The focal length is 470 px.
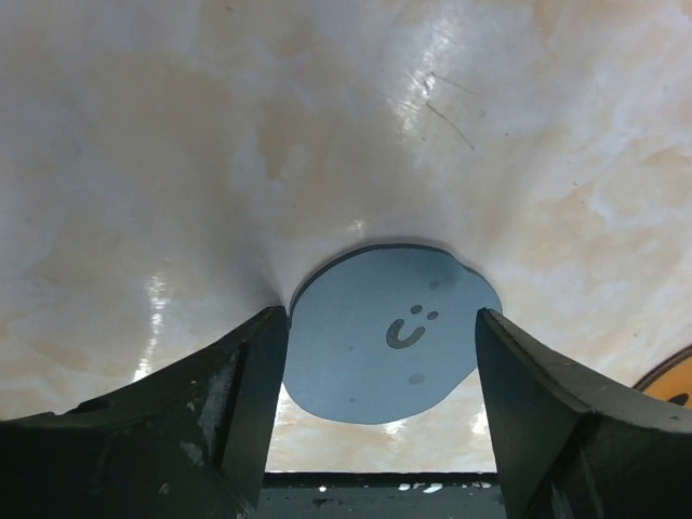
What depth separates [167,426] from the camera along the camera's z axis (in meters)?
0.070

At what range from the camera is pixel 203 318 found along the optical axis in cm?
14.7

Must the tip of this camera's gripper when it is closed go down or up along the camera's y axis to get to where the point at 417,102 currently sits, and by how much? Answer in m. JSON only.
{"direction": "up", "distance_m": 0.060}

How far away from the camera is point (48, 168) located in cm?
11.2

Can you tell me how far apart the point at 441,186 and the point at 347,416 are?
0.341ft

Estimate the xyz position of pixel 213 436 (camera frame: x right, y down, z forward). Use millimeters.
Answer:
(-25, 33, 89)

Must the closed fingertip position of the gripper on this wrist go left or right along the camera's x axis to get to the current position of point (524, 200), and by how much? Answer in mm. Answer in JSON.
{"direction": "right", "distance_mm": 47}

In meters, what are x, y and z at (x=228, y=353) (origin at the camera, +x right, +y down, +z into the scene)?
(-0.025, 0.020, 0.103)

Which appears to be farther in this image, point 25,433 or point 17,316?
point 17,316

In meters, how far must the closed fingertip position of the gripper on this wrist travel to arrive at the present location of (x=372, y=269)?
0.016

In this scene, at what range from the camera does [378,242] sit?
14.3cm

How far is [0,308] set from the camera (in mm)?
131

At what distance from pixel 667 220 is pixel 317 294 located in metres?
0.132

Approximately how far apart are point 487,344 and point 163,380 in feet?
0.273

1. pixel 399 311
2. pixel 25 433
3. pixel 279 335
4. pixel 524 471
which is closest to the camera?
pixel 25 433

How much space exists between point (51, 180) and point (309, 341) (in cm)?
8.7

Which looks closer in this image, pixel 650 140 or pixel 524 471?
pixel 524 471

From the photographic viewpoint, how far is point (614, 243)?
0.166 m

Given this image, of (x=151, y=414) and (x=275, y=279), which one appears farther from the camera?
(x=275, y=279)

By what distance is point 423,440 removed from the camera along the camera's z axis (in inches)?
8.45

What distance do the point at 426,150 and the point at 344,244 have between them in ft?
0.120

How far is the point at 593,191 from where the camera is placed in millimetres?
149

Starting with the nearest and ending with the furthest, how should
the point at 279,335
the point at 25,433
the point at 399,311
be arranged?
the point at 25,433 < the point at 279,335 < the point at 399,311

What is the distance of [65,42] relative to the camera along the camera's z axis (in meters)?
0.098

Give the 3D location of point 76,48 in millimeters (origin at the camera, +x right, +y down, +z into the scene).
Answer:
(-55, -43, 99)

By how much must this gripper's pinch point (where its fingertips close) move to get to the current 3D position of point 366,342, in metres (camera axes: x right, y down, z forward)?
(-0.003, 0.010, 0.017)

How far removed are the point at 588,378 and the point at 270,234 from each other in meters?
0.088
